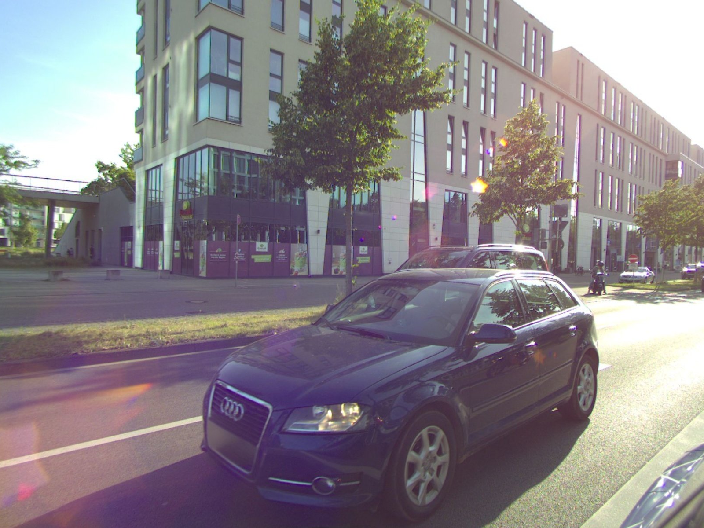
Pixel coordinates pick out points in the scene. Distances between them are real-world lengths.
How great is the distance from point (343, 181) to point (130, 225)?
27.0 meters

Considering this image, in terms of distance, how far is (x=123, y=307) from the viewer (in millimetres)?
12475

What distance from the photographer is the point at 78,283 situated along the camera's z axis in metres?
17.7

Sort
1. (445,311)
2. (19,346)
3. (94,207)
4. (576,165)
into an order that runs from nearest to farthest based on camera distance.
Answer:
(445,311), (19,346), (94,207), (576,165)

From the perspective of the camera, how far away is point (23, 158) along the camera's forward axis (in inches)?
1247

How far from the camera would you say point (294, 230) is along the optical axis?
1029 inches

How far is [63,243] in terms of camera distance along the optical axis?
5451 centimetres

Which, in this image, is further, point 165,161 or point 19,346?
point 165,161

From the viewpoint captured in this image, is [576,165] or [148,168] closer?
[148,168]

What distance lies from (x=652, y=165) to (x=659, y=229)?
5241cm

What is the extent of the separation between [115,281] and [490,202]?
16.5m

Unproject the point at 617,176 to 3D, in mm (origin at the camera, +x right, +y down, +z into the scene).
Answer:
(36199, -11519, 62294)

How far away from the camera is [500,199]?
17231mm

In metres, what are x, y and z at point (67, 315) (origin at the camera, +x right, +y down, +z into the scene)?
(-7.35, 1.27, 10.85)

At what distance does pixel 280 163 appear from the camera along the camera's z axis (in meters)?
10.5

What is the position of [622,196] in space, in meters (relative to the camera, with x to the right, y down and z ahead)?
(37.92, -9.23, 64.11)

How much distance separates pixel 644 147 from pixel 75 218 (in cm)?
8090

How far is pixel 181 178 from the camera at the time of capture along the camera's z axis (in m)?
24.8

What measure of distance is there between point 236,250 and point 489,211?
1114 cm

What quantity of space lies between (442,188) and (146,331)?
102 ft

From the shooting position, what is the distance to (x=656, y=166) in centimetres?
7475

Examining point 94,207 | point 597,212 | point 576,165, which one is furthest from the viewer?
point 597,212

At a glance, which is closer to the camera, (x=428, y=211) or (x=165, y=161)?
(x=165, y=161)
